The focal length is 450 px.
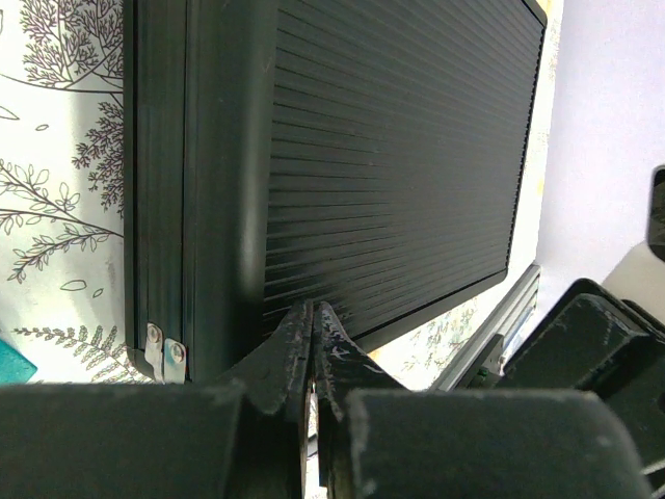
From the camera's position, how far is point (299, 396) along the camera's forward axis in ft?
0.253

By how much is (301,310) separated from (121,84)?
0.337ft

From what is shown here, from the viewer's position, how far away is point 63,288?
0.492ft

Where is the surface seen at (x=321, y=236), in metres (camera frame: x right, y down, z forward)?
(-0.004, -0.004, 0.154)

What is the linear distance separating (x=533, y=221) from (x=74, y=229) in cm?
66.6

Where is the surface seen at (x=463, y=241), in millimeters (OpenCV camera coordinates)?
(79, -5, 272)

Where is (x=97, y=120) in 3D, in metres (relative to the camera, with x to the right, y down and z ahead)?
(-0.081, -0.044, 0.150)

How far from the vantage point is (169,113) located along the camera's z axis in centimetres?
13.3

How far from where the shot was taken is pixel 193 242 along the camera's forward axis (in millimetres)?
132

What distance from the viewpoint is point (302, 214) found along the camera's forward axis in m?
0.145

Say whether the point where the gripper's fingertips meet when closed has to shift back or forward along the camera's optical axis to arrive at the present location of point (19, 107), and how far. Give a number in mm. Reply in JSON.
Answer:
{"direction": "back", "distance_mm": 18}

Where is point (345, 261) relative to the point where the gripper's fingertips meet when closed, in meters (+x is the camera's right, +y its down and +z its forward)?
(0.012, -0.016, 0.020)

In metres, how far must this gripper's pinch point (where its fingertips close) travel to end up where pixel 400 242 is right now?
0.071

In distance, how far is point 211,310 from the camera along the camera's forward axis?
132 millimetres

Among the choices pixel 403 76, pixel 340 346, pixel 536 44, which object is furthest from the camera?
pixel 536 44

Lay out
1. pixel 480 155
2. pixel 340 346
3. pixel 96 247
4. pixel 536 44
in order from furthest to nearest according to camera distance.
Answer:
pixel 536 44
pixel 480 155
pixel 96 247
pixel 340 346

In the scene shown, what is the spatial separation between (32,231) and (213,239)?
63 mm

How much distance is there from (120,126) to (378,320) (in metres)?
0.129

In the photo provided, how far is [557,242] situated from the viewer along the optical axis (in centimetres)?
73.0

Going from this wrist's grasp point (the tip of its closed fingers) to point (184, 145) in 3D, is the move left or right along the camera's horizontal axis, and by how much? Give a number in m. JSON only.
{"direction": "left", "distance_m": 0.036}

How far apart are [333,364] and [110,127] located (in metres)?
0.120

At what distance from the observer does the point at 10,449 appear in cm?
3.0

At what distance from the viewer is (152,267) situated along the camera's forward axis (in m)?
0.149

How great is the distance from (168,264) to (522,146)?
0.291 metres

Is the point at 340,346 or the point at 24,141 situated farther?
the point at 24,141

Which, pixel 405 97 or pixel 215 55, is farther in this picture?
pixel 405 97

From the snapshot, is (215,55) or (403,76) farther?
(403,76)
